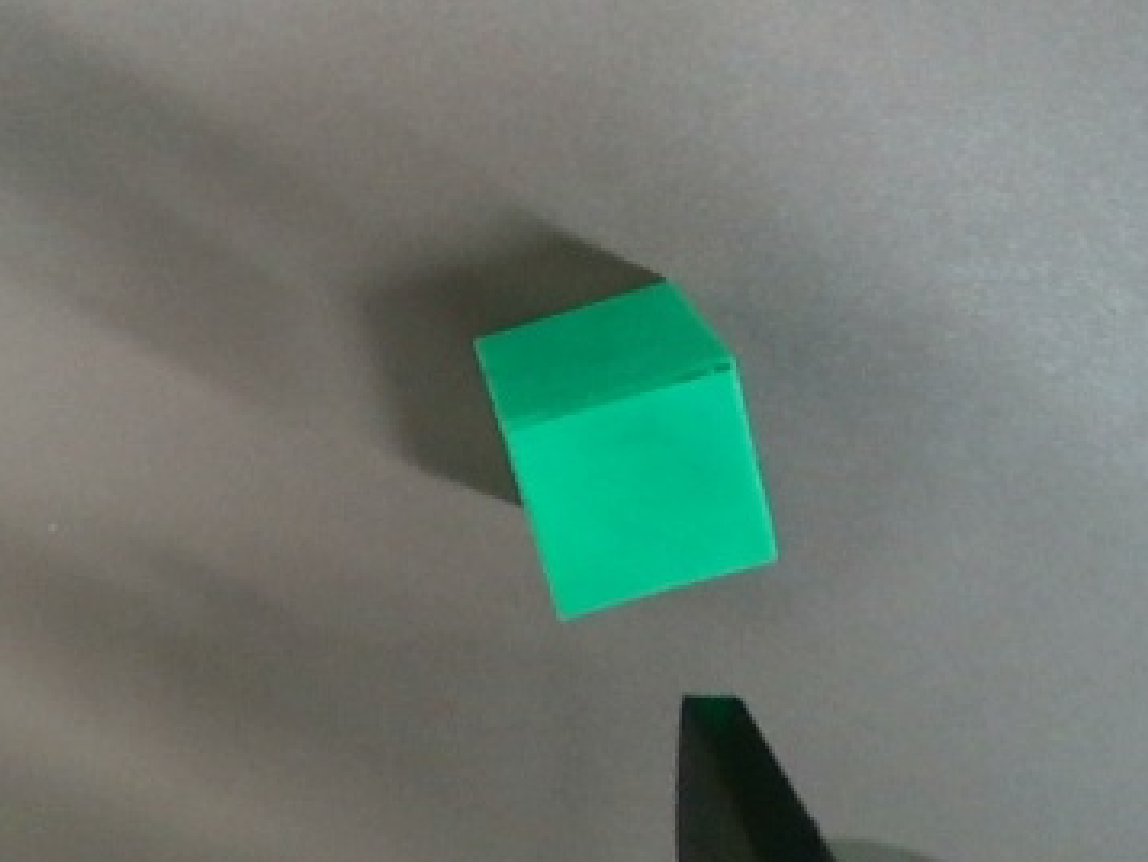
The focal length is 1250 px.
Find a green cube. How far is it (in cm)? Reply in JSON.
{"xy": [628, 458], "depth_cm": 16.5}
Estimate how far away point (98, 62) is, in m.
0.180
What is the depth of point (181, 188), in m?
0.187
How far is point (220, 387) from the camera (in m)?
0.198
